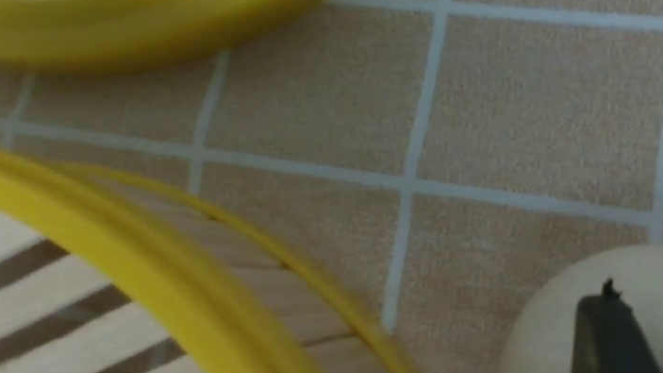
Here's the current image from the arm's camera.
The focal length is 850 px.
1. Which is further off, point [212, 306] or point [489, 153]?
point [489, 153]
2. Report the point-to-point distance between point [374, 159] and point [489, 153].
roughly 2.4 centimetres
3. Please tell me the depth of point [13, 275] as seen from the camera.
roughly 16.8 centimetres
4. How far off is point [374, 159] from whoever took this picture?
roughly 17.6 centimetres
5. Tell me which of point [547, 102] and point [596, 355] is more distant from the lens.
point [547, 102]
